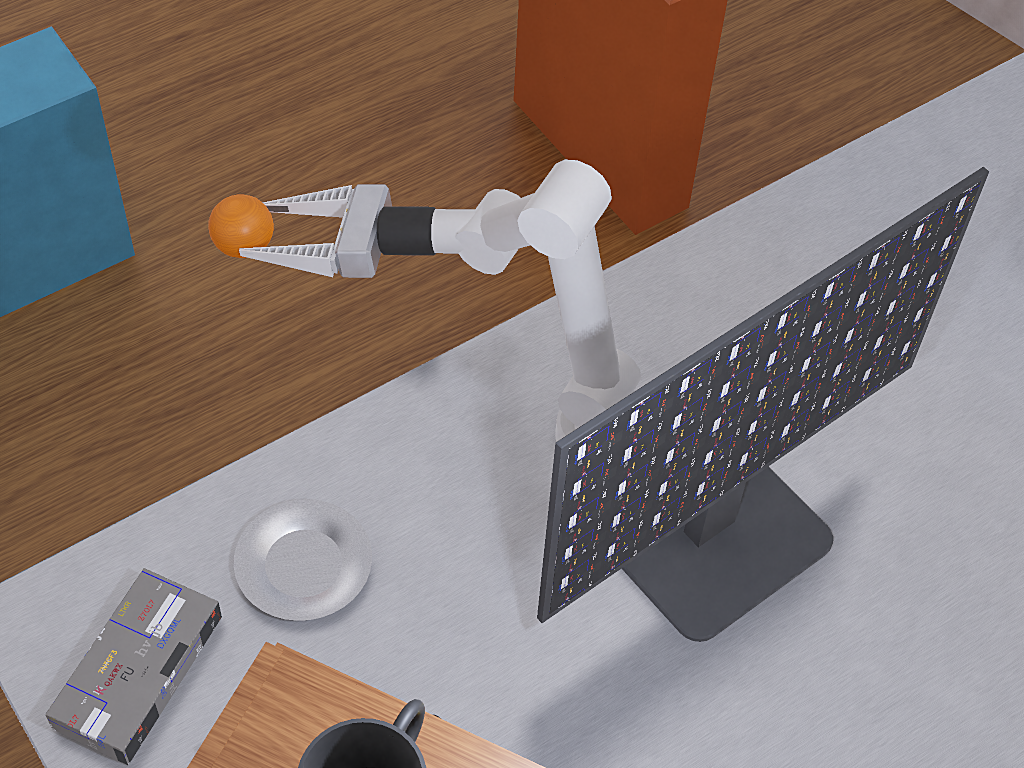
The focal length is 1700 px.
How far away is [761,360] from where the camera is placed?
5.233ft

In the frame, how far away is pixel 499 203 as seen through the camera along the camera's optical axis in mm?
1954

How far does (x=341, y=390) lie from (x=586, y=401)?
3.826ft

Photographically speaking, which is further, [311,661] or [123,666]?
[123,666]

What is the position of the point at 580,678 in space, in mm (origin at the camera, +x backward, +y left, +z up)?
(-1809, -73, -313)

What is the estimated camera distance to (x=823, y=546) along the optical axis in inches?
74.82

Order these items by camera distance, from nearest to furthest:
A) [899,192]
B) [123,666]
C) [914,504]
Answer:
[123,666], [914,504], [899,192]

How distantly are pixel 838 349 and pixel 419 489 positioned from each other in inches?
20.18

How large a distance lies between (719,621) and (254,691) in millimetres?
717

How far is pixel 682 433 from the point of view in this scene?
1.594 meters

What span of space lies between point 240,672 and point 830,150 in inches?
76.39

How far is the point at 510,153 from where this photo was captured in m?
3.297

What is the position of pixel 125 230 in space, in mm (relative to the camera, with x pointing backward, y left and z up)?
(-3052, 694, 276)

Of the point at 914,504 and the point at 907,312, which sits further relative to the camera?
the point at 914,504

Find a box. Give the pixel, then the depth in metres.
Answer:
(134,666), 1.757 metres

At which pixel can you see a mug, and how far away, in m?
[370,743], 1.189 m

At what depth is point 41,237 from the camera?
2.940 metres

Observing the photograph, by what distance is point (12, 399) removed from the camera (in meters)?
2.932

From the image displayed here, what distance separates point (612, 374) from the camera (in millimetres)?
1856
